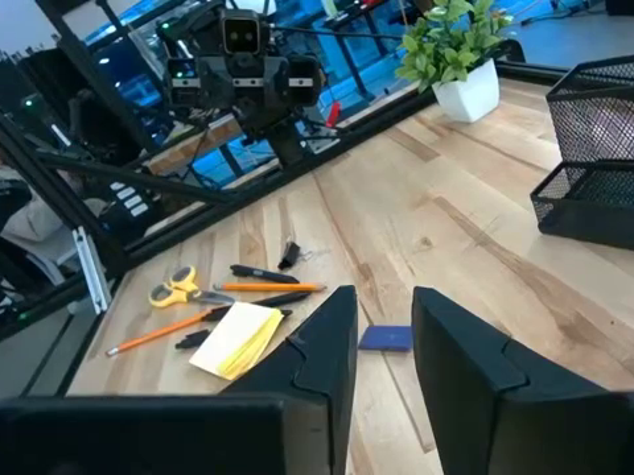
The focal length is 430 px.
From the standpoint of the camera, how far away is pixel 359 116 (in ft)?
2.469

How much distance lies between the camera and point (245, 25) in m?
0.540

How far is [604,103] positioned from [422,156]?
285 mm

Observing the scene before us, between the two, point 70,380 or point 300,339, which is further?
point 70,380

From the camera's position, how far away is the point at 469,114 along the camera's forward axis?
571mm

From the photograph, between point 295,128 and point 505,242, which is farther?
point 295,128

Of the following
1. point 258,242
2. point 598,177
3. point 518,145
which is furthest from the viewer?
point 258,242

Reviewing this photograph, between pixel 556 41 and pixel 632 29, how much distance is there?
0.484 meters

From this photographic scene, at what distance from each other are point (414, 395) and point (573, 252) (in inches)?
6.35

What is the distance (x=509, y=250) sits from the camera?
346 millimetres

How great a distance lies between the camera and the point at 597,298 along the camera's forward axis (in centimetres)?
26.7

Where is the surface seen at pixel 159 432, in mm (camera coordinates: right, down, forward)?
(-13, 16, 37)

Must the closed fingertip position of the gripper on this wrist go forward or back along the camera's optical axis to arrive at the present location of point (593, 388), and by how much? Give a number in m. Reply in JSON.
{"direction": "back", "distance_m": 0.050}

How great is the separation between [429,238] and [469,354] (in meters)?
0.359

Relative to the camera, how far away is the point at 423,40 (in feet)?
1.737

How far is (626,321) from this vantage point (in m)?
0.245

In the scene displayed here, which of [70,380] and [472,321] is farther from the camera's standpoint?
[70,380]

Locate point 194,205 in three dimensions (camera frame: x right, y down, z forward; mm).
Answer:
(-220, -59, 801)

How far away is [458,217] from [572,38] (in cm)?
314.3

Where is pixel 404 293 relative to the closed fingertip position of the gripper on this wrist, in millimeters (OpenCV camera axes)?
(57, 30, 259)

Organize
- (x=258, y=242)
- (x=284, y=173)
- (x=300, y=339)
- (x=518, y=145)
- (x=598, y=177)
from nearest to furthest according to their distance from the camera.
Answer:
(x=300, y=339), (x=598, y=177), (x=518, y=145), (x=258, y=242), (x=284, y=173)

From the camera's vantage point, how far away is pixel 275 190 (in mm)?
751

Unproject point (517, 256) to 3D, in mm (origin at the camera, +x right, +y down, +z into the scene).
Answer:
(162, 16, 336)

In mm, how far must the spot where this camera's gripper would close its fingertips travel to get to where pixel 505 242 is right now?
287

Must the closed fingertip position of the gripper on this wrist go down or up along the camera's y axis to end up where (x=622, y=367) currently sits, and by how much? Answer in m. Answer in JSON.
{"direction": "down", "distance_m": 0.054}

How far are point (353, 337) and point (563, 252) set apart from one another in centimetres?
29.2

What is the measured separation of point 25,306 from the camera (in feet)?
2.438
